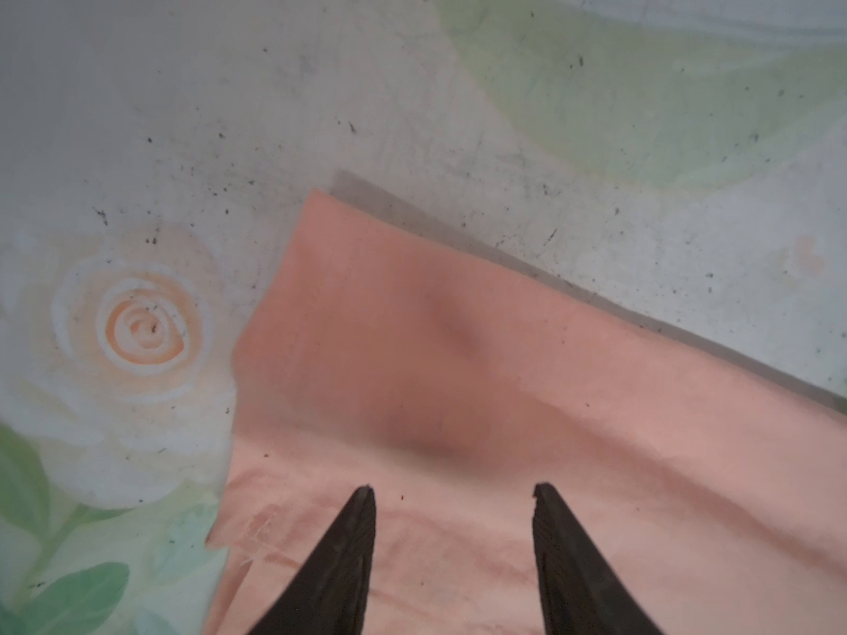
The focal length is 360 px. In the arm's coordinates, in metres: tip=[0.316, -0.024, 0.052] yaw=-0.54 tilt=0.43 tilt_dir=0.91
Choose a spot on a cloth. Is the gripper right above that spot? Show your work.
Cloth: at (510, 385)
Where the gripper would land: (447, 446)
Offset right in the image ≈ 0.023 m
Offset up in the image ≈ 0.022 m
Image right, in the arm's axes = (cos(yaw), sin(yaw)) = (cos(-0.54), sin(-0.54)) = (0.858, -0.514)
Image up, in the arm's axes = (-sin(yaw), cos(yaw)) = (0.514, 0.858)
Move = offset right × image right + offset up × image up = 0.023 × (0.858, -0.514) + 0.022 × (0.514, 0.858) = (0.031, 0.007) m
Target = tip + move = (0.316, -0.024) + (0.031, 0.007) = (0.347, -0.017) m
Length of the move = √(0.031² + 0.007²) = 0.032 m
Lined up (within 0.02 m)? 0.032 ≥ 0.02, so no
